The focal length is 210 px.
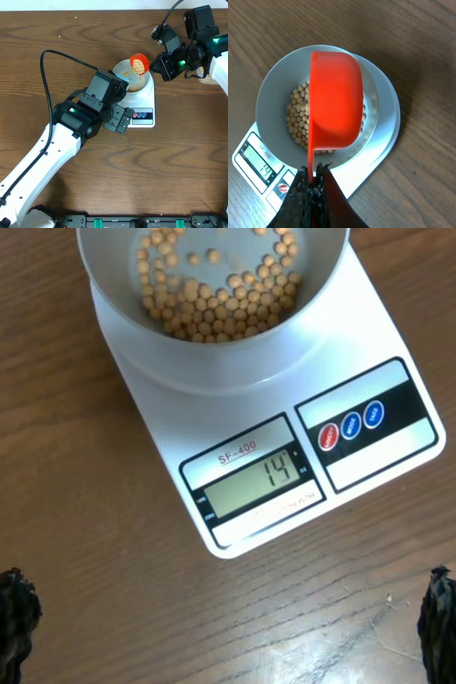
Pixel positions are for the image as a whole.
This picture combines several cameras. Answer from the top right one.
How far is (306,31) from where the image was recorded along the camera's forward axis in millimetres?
293

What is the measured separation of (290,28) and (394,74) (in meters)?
0.165

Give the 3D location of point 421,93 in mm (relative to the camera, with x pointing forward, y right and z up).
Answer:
(253, 89, 24)

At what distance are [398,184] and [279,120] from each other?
152 millimetres

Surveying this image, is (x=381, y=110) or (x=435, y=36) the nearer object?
(x=381, y=110)

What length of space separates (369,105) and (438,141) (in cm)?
10.2

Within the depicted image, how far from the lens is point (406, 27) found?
26.7 centimetres

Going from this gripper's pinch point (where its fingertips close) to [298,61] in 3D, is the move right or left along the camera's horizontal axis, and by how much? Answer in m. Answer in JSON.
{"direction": "left", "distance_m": 0.029}

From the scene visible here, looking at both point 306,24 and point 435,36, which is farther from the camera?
point 306,24

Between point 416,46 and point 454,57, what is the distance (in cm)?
4.2

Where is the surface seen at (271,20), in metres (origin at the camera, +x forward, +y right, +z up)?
(0.308, -0.111, 0.147)

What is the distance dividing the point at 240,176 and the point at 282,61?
0.624 ft

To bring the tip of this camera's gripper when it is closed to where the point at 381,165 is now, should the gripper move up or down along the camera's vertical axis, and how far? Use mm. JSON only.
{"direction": "down", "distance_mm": 26}

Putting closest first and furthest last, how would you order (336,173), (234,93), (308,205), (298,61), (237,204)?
(308,205) < (298,61) < (336,173) < (237,204) < (234,93)

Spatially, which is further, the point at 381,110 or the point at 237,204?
the point at 237,204

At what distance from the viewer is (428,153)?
24.3cm

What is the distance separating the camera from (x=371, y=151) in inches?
8.56

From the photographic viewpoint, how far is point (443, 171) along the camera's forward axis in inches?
9.38

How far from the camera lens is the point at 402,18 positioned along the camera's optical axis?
10.59 inches

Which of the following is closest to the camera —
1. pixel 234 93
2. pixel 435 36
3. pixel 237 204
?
pixel 435 36

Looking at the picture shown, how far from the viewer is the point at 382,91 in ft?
0.722

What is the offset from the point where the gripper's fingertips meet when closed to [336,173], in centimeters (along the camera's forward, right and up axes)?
(13.7, 0.9, -3.1)

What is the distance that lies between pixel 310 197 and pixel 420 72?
8.82 inches

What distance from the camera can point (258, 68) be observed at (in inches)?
11.88

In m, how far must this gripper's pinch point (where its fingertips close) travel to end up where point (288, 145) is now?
0.127

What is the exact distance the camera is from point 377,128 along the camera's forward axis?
0.217m

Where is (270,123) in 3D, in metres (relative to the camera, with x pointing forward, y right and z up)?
(0.211, -0.076, -0.010)
